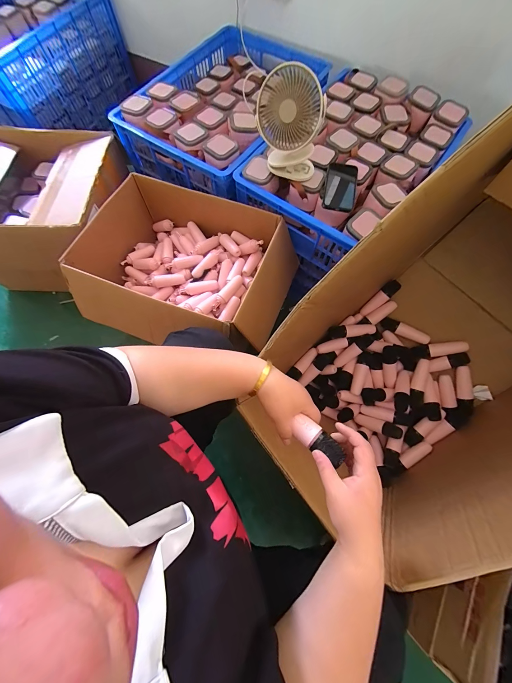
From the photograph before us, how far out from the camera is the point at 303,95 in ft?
1.800

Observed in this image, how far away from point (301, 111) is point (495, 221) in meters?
0.517

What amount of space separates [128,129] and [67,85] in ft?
1.829

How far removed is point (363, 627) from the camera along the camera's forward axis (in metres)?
0.281

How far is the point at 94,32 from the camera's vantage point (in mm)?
1003

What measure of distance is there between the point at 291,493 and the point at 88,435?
72.0 centimetres

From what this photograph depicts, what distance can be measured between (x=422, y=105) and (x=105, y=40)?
127.1 cm

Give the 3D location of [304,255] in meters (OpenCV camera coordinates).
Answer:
(0.152, -0.265, 0.791)

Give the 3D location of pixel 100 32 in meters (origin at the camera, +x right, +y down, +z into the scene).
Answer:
(-0.623, -1.234, 1.018)

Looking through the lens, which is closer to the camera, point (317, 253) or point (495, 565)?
point (495, 565)

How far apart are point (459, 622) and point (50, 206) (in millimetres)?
1360

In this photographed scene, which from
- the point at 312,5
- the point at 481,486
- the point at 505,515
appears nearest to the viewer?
the point at 505,515

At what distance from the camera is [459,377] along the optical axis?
2.229ft

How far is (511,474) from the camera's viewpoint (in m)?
0.473

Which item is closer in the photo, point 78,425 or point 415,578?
point 78,425

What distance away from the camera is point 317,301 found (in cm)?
48.2

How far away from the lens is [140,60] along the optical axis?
1166mm

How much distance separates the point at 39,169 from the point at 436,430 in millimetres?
1456

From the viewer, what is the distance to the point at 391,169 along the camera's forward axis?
69.0 centimetres

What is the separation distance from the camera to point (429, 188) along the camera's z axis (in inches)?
14.13

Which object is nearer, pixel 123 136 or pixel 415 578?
pixel 415 578

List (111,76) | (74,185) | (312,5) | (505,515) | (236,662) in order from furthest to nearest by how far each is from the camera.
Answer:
(111,76) → (312,5) → (74,185) → (505,515) → (236,662)

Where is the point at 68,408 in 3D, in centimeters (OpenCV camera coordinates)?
(-16.7, 6.0, 22.7)
